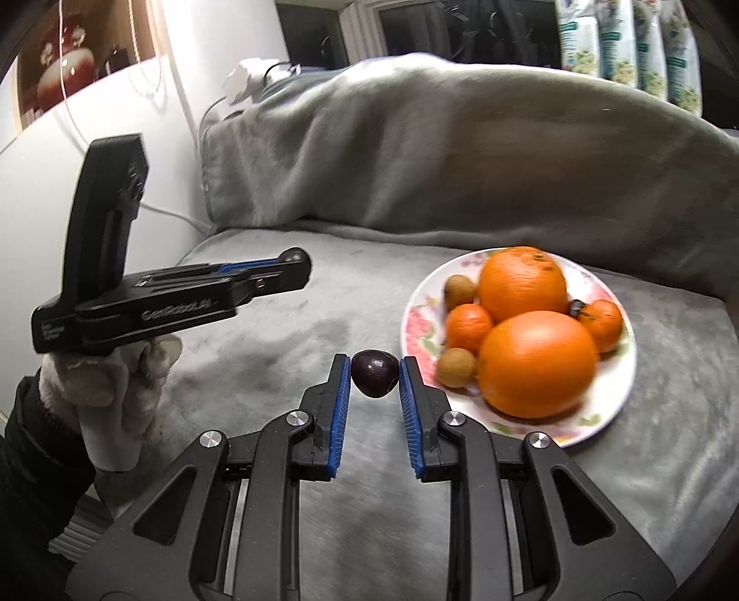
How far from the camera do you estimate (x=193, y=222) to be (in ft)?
1.476

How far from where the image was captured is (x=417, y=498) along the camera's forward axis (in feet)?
0.432

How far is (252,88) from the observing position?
0.985 feet

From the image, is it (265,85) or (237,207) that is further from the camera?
(237,207)

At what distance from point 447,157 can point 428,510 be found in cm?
28.1

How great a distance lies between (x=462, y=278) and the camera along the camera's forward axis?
0.206 meters

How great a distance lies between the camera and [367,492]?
0.140 meters

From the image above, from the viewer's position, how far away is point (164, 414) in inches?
7.90

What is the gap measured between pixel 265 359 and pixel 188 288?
14.8cm

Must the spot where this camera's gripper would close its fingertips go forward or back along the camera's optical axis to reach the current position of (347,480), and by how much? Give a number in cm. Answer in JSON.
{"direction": "forward", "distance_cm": 1.9}

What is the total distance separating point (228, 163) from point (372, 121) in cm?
27.0

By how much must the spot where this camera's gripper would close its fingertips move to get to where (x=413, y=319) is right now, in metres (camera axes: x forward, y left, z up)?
(0.076, -0.029, 0.016)

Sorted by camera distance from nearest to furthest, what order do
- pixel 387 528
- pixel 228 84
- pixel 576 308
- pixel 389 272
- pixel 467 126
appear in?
pixel 387 528 < pixel 576 308 < pixel 467 126 < pixel 389 272 < pixel 228 84

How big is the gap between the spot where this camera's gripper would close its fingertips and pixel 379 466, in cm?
7.5

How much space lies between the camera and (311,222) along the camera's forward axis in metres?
0.395

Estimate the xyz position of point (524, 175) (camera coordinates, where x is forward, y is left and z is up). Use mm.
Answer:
(224, -144, 109)

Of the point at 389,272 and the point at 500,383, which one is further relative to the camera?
the point at 389,272

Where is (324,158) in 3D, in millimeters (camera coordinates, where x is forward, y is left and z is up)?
(301, 55, 153)

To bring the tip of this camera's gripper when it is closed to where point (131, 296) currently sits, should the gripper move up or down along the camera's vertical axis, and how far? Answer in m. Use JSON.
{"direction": "up", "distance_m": 0.035}

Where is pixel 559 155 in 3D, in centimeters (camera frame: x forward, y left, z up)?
(19.3, -16.9, 12.2)

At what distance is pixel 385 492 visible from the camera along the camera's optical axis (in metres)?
0.138

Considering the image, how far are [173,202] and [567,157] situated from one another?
1.884 feet

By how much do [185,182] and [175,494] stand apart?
53.5 centimetres

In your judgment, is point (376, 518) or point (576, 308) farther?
point (576, 308)

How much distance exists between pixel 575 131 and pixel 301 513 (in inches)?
14.03

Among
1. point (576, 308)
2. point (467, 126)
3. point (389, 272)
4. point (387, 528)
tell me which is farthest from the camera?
point (389, 272)

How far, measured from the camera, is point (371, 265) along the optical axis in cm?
31.0
